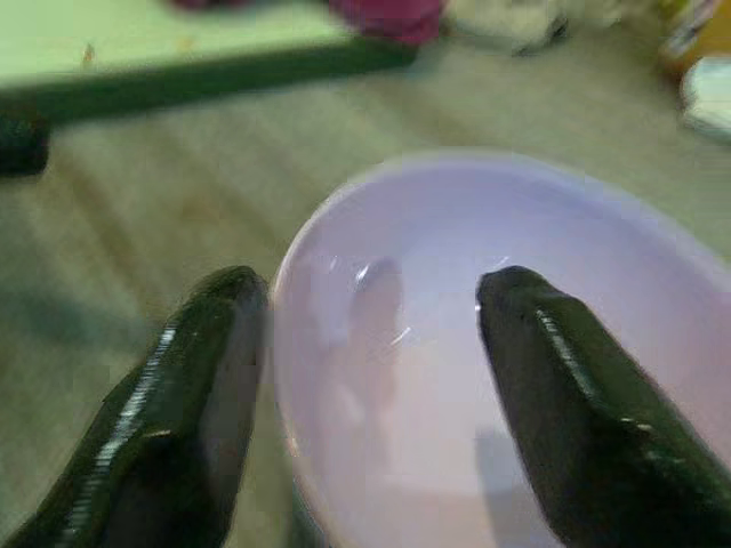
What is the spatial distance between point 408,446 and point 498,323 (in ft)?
0.25

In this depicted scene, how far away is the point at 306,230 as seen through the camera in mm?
161

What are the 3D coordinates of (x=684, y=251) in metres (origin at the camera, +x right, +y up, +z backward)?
(0.121, 0.006, -0.175)

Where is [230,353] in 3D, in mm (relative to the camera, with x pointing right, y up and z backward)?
(-21, -13, -71)

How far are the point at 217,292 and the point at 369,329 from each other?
8.8 cm

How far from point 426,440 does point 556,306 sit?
0.291 ft

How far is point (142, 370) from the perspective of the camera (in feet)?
0.21

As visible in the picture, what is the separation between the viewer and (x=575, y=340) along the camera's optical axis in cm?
6.7

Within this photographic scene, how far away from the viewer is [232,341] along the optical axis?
73 millimetres

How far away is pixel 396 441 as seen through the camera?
0.15 metres

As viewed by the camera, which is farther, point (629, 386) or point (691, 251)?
point (691, 251)

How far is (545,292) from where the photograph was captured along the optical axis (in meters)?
0.08

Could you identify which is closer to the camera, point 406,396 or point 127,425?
point 127,425

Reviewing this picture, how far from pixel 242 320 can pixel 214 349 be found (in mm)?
13

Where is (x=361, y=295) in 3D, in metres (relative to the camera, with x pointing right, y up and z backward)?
(-0.002, -0.010, -0.165)

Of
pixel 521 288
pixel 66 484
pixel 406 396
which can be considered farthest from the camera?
pixel 406 396

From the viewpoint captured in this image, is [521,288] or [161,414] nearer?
[161,414]

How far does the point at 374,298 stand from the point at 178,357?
0.11 metres

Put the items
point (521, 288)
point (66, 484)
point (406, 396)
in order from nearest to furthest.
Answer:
1. point (66, 484)
2. point (521, 288)
3. point (406, 396)

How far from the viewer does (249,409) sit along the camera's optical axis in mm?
83

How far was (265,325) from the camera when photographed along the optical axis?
0.10 m

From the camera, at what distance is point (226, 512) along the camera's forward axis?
0.07 metres

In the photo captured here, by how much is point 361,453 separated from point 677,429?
0.10 meters
